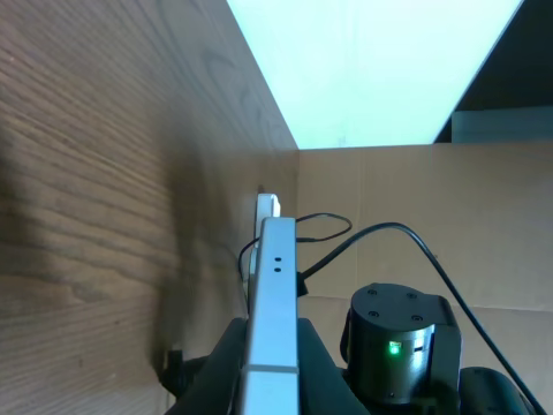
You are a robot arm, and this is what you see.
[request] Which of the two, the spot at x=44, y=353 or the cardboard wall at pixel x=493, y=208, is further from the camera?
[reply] The cardboard wall at pixel x=493, y=208.
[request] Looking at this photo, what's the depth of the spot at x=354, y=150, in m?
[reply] 1.033 m.
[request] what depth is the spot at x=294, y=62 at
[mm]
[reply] 619 mm.
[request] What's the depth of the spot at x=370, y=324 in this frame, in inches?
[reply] 9.1 in.
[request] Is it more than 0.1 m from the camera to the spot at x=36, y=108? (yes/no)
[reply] Yes.
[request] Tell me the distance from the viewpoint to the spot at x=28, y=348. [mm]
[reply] 188 mm.
